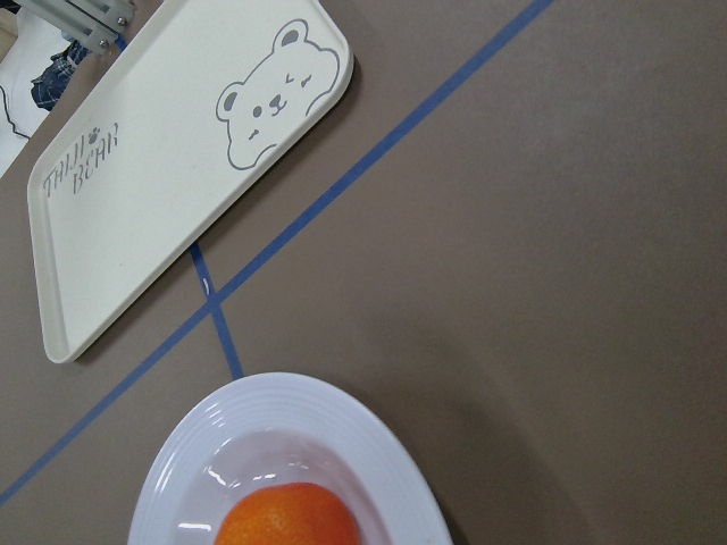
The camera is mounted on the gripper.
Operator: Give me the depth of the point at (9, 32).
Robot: About 110.0 centimetres.
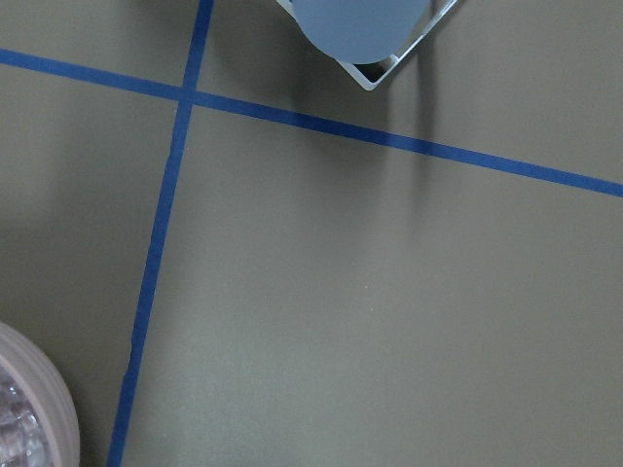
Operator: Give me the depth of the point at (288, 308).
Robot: About 33.7 centimetres.
